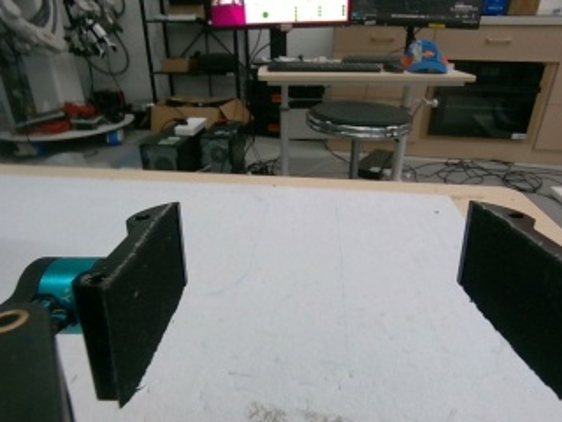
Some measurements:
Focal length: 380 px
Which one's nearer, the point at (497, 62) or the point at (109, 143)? point at (497, 62)
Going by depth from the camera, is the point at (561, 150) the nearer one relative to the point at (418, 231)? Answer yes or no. No.
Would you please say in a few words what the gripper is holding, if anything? Nothing, its jaws are empty.
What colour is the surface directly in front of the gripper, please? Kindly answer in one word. White.
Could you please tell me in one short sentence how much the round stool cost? I'm sorry, but the photo doesn't show what the stool cost.
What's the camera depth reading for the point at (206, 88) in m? 3.27
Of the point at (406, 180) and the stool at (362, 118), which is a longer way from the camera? point at (406, 180)
